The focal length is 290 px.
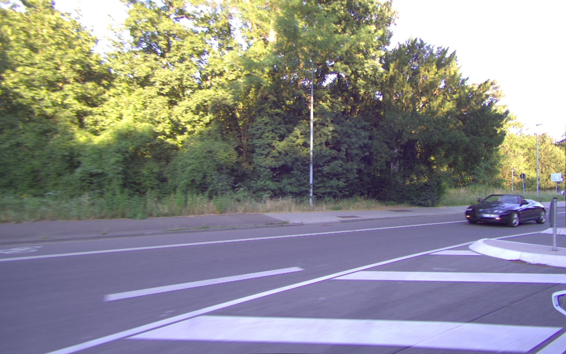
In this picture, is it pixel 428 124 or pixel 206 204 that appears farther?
pixel 428 124

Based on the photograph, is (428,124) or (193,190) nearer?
(193,190)

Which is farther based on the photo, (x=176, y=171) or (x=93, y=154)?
(x=176, y=171)

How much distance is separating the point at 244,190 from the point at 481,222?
10.9 meters

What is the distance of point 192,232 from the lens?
31.9 ft

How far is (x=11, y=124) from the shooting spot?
1462 centimetres

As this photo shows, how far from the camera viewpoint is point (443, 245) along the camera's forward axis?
7.26 metres

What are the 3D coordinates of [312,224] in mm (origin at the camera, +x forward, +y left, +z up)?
(11818, -1106, -1778)

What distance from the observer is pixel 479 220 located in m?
13.3

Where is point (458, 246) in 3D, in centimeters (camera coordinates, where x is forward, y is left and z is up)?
(724, -433, -161)

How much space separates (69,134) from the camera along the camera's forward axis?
13705 mm

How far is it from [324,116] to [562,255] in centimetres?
1322

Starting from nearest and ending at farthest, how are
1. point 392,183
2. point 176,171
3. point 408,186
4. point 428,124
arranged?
point 176,171 → point 428,124 → point 408,186 → point 392,183

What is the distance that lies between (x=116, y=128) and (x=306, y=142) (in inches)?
398

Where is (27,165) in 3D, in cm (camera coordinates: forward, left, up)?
(1362, 1207, 60)

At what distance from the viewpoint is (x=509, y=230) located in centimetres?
1016

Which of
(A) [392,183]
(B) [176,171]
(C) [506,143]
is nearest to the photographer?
(B) [176,171]

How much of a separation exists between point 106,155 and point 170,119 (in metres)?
4.89

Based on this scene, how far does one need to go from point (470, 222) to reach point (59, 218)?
16385 mm

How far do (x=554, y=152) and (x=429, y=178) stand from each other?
86.1 m

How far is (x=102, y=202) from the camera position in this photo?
1119cm

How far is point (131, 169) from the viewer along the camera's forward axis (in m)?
13.9

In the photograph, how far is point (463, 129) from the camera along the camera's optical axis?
18.7 meters
